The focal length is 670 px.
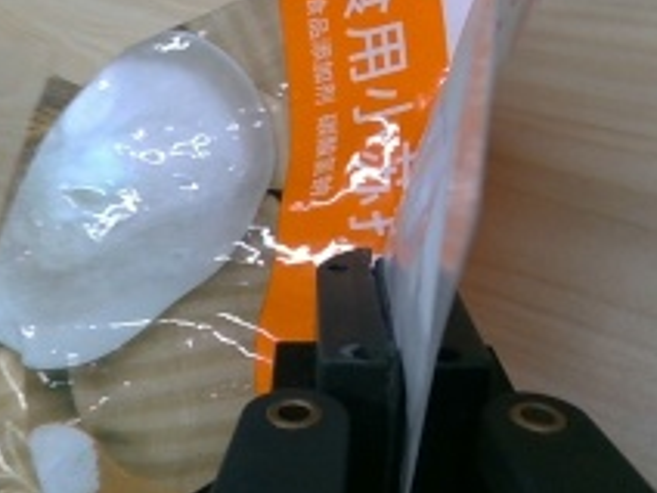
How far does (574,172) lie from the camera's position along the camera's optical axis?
0.16 m

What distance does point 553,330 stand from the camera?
5.55 inches

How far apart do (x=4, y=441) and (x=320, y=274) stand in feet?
0.31

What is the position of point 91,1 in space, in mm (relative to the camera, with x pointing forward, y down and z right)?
(260, -96, -92)

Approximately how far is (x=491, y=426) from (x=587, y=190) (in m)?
0.10

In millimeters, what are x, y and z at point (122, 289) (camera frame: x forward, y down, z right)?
(144, 9, -45)

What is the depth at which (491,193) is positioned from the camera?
6.36 inches

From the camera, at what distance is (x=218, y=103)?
160 mm

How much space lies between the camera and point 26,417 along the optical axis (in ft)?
0.48

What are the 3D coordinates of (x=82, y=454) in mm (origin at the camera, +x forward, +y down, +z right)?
(134, 42, -50)

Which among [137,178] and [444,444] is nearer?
[444,444]

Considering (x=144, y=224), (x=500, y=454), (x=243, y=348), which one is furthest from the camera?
(x=144, y=224)

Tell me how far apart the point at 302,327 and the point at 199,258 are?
0.04 metres

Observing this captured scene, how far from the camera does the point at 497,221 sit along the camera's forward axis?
0.516 ft

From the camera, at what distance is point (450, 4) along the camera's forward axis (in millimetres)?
140

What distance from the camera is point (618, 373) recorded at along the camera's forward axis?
13.3 cm

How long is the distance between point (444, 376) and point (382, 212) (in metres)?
0.04

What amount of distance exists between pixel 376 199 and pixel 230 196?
4.0 cm

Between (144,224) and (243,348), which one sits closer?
(243,348)

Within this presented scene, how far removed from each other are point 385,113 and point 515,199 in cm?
3.9

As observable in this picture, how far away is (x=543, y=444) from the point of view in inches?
2.63

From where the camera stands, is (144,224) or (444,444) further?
(144,224)

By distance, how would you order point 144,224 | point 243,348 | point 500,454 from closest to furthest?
1. point 500,454
2. point 243,348
3. point 144,224
